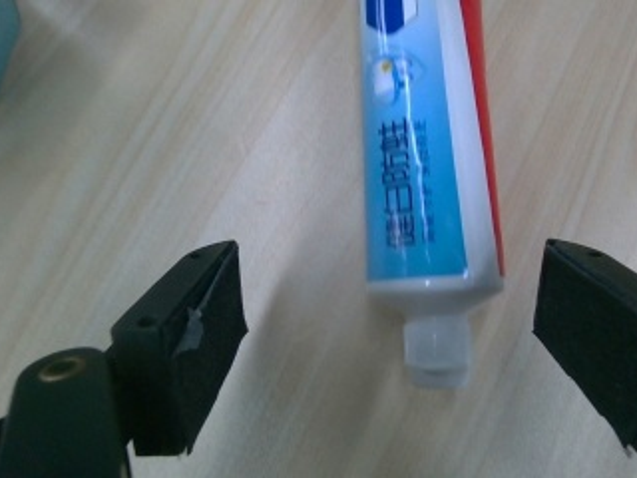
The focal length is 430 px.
Tell me how far into the scene point x=562, y=236 sits, measured from the camera.
a) 14.0 centimetres
b) 61.8 centimetres
c) 129.6 centimetres
d) 29.4 centimetres
a) 14.0 centimetres
Where along the depth axis is point x=438, y=289, counting from the camera?
a) 10.2 centimetres
b) 14.9 centimetres
c) 31.7 centimetres
d) 21.7 centimetres
a) 10.2 centimetres
Could you estimate how far point x=68, y=208 is from the camera?
a) 4.1 centimetres
b) 27.0 centimetres
c) 7.7 centimetres
d) 14.4 centimetres
d) 14.4 centimetres
